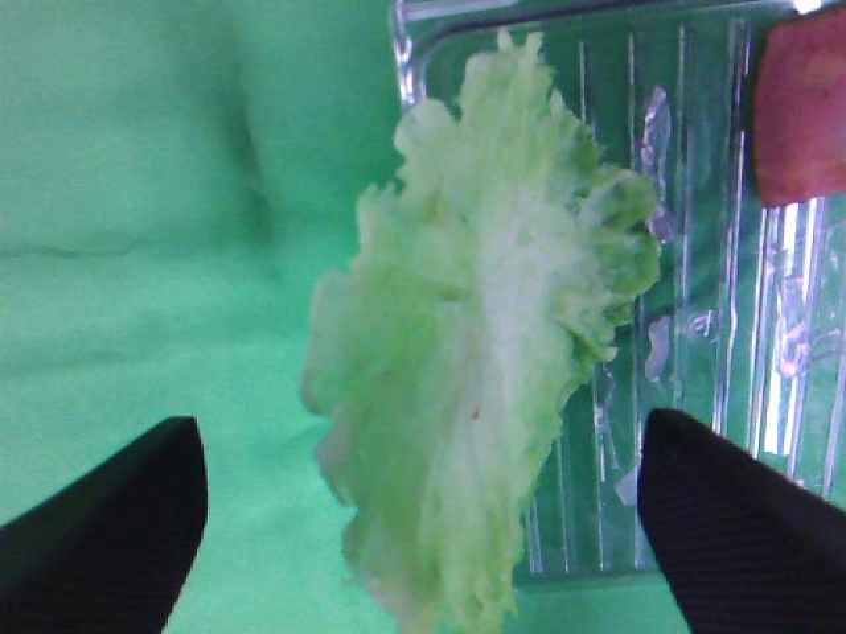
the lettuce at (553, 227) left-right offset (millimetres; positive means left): -34
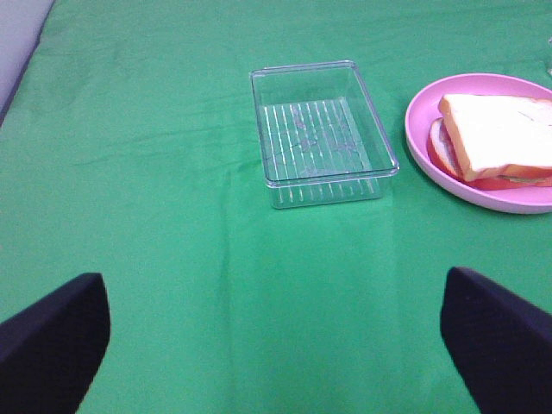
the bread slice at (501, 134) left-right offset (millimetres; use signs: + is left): -257
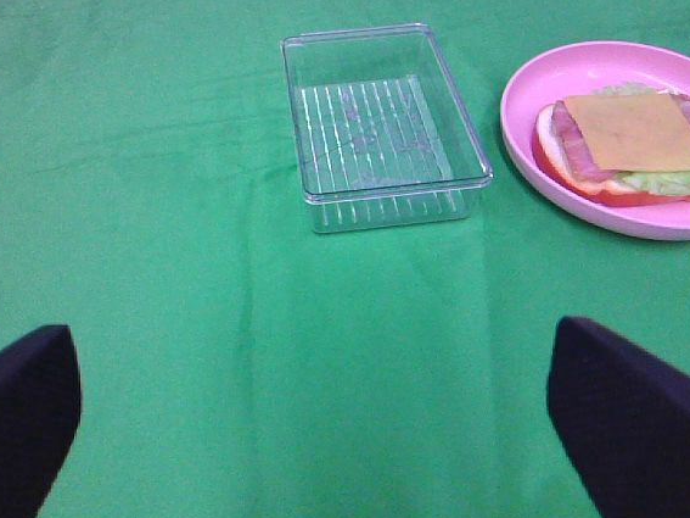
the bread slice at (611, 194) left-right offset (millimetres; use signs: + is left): -221
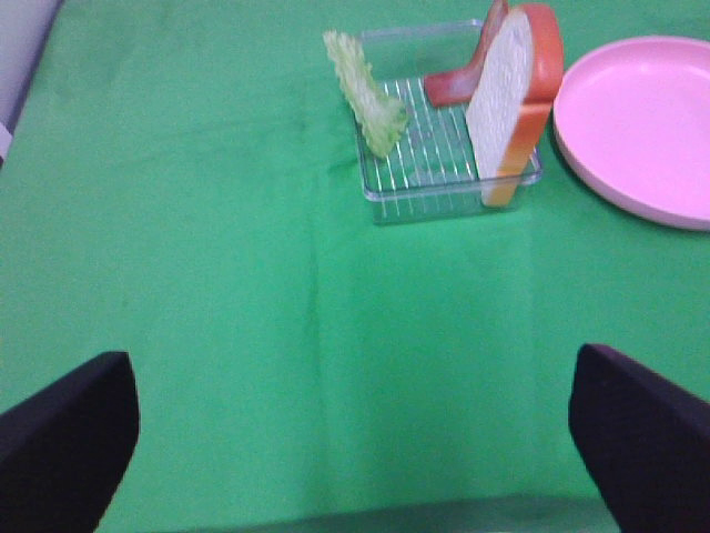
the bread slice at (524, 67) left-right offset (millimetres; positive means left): -116
